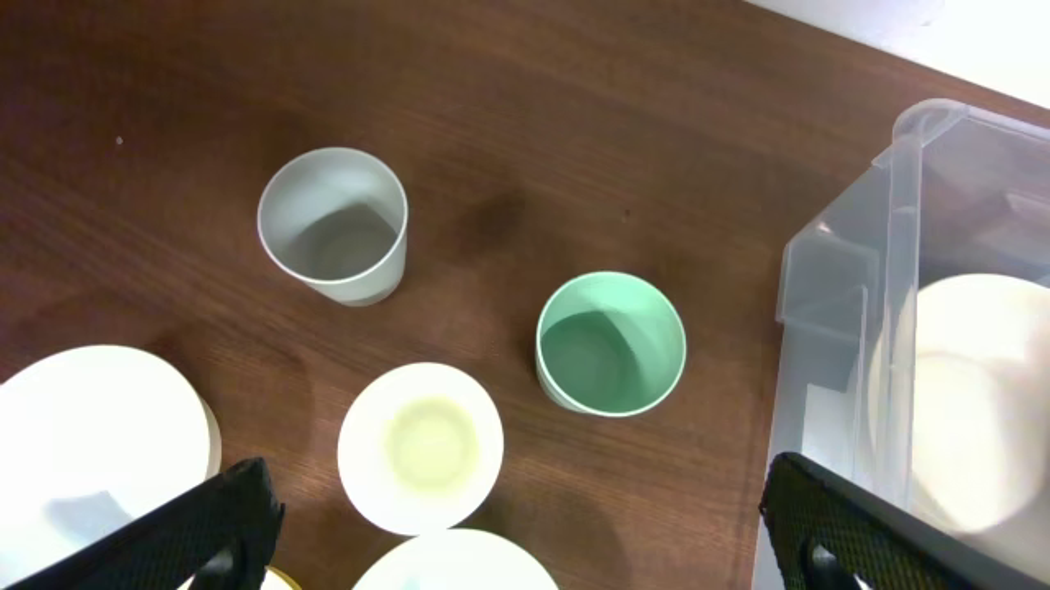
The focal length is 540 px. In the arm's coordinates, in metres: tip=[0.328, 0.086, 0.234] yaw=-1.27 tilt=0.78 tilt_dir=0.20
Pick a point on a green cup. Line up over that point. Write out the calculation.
Green cup: pixel (611, 333)
Where the gripper would land: (487, 478)
Gap right in the image: about 0.079 m
Gap up in the image: about 0.090 m
Image right, in the arm's axes = (cos(yaw), sin(yaw)) = (cos(-1.27), sin(-1.27)) = (0.296, -0.955)
Image up, in the arm's axes = (-sin(yaw), cos(yaw)) = (0.955, 0.296)
Move = gap right * image right + gap up * image up = 0.079 * (0.296, -0.955) + 0.090 * (0.955, 0.296) = (0.109, -0.049) m
New position = tip + move = (0.328, 0.086) + (0.109, -0.049) = (0.437, 0.037) m
Length of the move = sqrt(0.109^2 + (-0.049)^2) = 0.120 m
Lined up before the move (within 0.02 m)? 0.120 >= 0.02, so no
